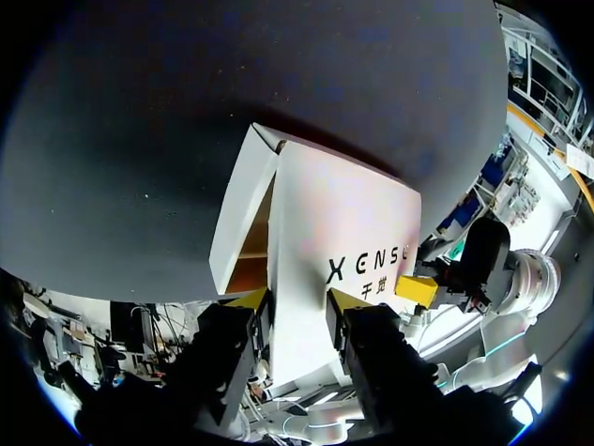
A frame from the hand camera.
Quick one: depth of the lid seen at [345, 223]? Tell me briefly.

About 108 mm from the camera.

I'd like to know which is nearer the camera: the surface at [313, 161] or the surface at [225, 237]. Answer in a sentence.

The nearer one is the surface at [313, 161].

Which of the two, the surface at [393, 197] or the surface at [312, 83], is further from the camera? Answer in a sentence.

The farther one is the surface at [393, 197].

How far back from the lens is the surface at [285, 302]? Answer in a sentence.

Its depth is about 91 mm.

camera to the surface at [439, 141] distance pls
Tell me briefly.

About 208 mm.

Estimate the real-world distance between the lid seen at [345, 223] and the surface at [393, 197]. Tell me briefly.

Around 62 mm.

Find the depth of the surface at [311, 106]. Tell me briefly.

Roughly 117 mm from the viewpoint.

What's the straight distance from the surface at [439, 141] over to the surface at [225, 237]? Answer in a sentence.

I get 288 mm.

